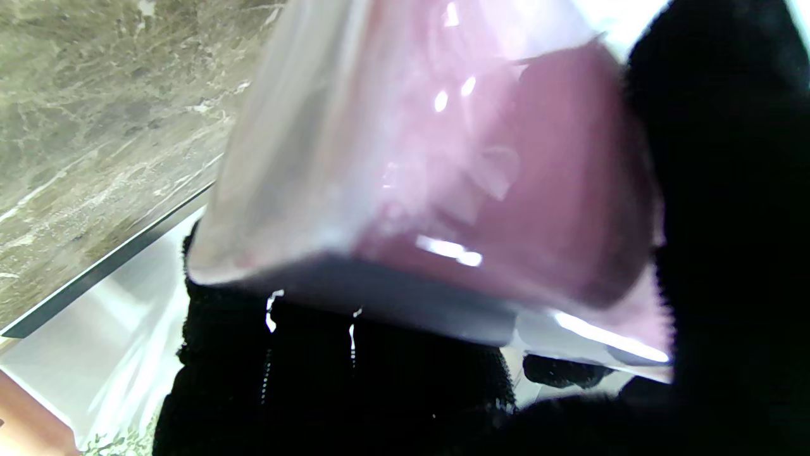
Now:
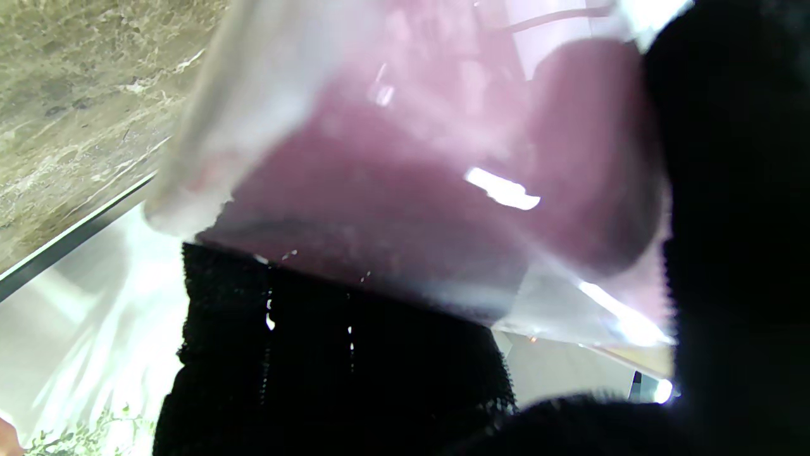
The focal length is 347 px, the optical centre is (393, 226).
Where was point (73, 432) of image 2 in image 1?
[124, 436]
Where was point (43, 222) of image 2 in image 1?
[108, 234]
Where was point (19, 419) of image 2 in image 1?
[76, 422]
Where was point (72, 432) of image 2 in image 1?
[123, 436]
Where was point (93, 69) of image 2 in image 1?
[169, 92]
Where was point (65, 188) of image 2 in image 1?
[131, 202]
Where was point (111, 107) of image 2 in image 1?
[179, 127]
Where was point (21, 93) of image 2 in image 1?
[108, 115]
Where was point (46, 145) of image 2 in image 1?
[121, 162]
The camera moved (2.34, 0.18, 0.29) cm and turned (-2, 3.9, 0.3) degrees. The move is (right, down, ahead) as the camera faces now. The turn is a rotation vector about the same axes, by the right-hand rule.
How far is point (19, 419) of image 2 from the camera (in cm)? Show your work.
Same point in image 1: (76, 422)
Lens distortion: too large to triangulate
Depth by eye ≈ 38.9 cm
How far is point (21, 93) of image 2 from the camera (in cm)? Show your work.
Same point in image 1: (108, 115)
Lens distortion: too large to triangulate
Depth by eye ≈ 19.5 cm
